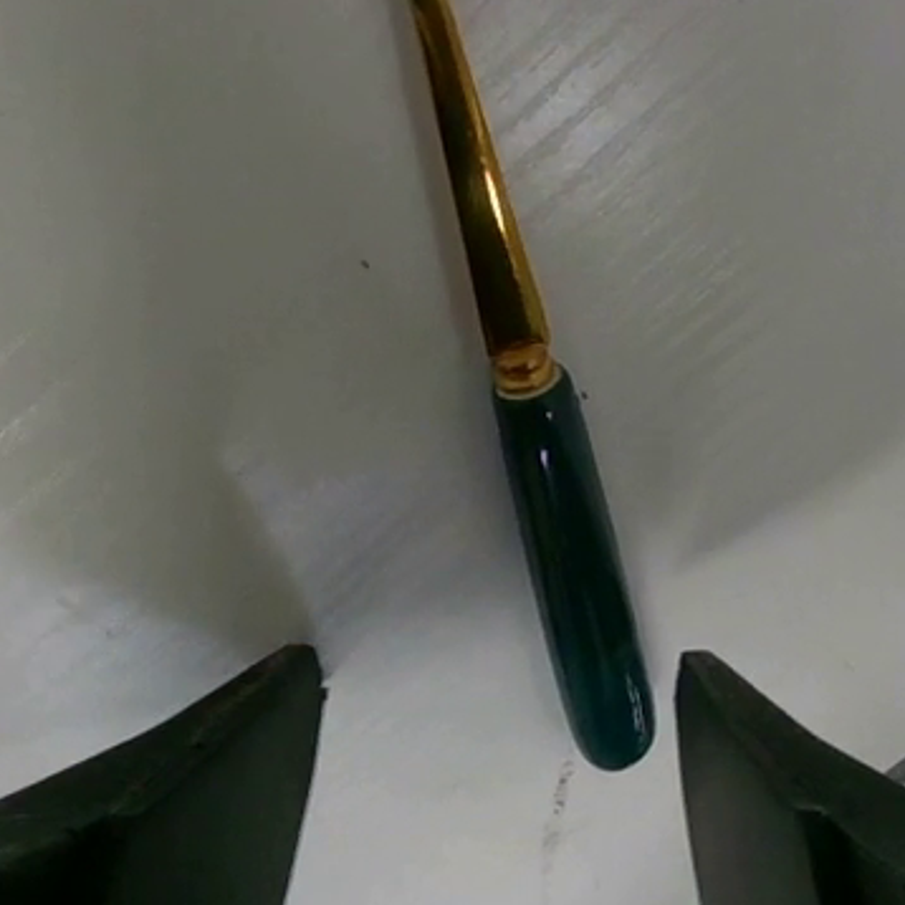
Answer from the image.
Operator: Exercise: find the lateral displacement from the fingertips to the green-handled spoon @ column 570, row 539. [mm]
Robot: right by 11 mm
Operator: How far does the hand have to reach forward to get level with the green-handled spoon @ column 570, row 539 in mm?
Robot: 9 mm
